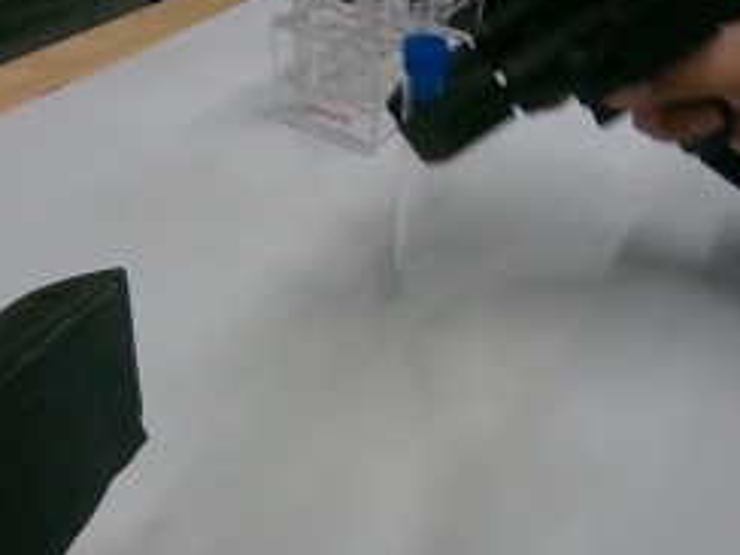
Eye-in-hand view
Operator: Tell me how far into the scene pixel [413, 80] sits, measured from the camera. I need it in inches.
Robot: 9.4
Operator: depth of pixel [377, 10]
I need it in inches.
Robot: 17.5
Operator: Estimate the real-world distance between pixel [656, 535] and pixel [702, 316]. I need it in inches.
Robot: 5.4
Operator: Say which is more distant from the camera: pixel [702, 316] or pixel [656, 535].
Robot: pixel [702, 316]
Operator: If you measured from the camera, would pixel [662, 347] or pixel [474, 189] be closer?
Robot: pixel [662, 347]
